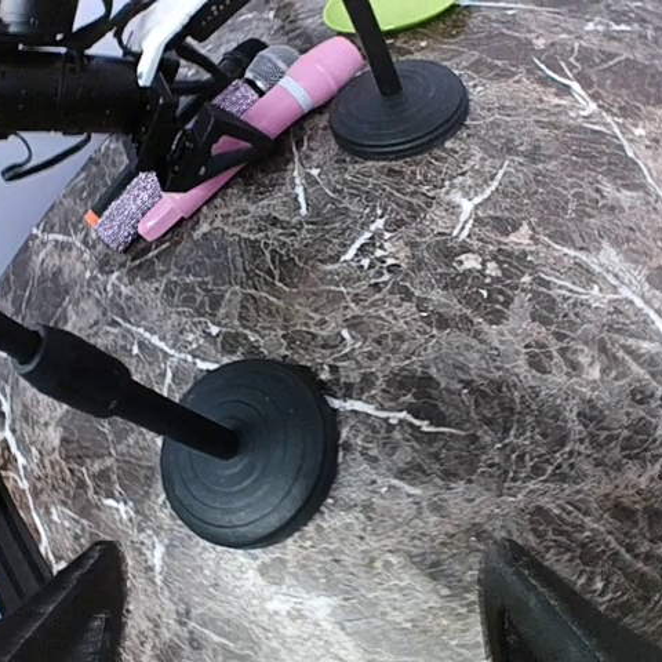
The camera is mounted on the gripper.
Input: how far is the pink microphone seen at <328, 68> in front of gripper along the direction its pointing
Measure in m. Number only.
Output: 0.33
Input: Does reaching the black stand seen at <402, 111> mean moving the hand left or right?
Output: right
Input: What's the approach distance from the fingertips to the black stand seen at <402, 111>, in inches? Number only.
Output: 11
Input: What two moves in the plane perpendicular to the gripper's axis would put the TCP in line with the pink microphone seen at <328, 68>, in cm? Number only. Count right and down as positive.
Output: (2, -13)
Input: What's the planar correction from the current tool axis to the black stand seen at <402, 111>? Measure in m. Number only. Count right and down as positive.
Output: (0.07, -0.10)
